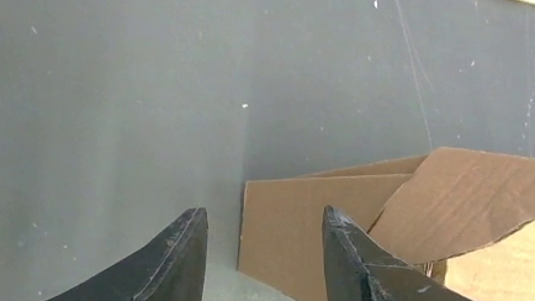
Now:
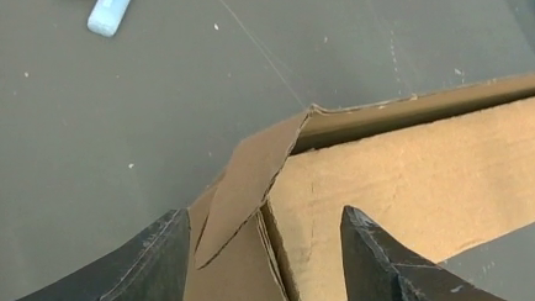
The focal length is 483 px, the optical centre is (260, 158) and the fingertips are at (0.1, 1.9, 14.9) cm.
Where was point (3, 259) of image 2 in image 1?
[95, 143]
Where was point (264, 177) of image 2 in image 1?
[500, 212]
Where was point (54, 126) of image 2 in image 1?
[189, 34]
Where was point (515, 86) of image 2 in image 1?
out of view
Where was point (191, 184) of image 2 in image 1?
[295, 152]
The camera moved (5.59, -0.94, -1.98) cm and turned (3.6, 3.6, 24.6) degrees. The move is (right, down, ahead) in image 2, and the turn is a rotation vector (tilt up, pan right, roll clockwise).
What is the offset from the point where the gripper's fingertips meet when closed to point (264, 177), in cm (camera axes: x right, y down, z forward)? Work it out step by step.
Match in image 1: (500, 212)
Lens distortion: small
With the camera's turn undone = (500, 212) rotated by (-3.6, -3.6, -24.6) degrees = (472, 144)
Parallax in x = 472 - 264 = 208 px
Pixels from centre = 472 - 260 = 212 px
Depth = (focal length * move right - pixels from centre * move ahead) / parallax = (483 * 5.59 - 212 * (-1.98)) / 208 = (2699.97 - (-419.76)) / 208 = 3119.73 / 208 = 15.0 cm
Right of the camera = (x - centre x) * depth / focal length = (264 - 260) * 15.0 / 483 = 0.1 cm
Down from the camera = (y - centre y) * depth / focal length = (177 - 158) * 15.0 / 483 = 0.6 cm
Offset = (right, down, depth) - fingertips = (0.1, 0.6, 15.0) - (0.1, 1.9, 14.9) = (0.0, -1.3, 0.1) cm
Would closing now pinch that exact spot? maybe
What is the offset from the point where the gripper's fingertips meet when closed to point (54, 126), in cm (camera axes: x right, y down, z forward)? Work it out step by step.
Match in image 1: (189, 34)
Lens distortion: small
With the camera's turn undone = (189, 34) rotated by (-3.6, -3.6, -24.6) degrees = (120, 111)
Parallax in x = 120 - 54 = 66 px
Pixels from centre = 120 - 260 = -140 px
Depth = (focal length * move right - pixels from centre * move ahead) / parallax = (483 * 5.59 - (-140) * (-1.98)) / 66 = (2699.97 - 277.2) / 66 = 2422.77 / 66 = 36.7 cm
Right of the camera = (x - centre x) * depth / focal length = (54 - 260) * 36.7 / 483 = -15.7 cm
Down from the camera = (y - centre y) * depth / focal length = (126 - 158) * 36.7 / 483 = -2.4 cm
Offset = (right, down, depth) - fingertips = (-15.7, -2.4, 36.7) - (0.1, 1.9, 14.9) = (-15.8, -4.3, 21.8) cm
Would closing now pinch that exact spot? no
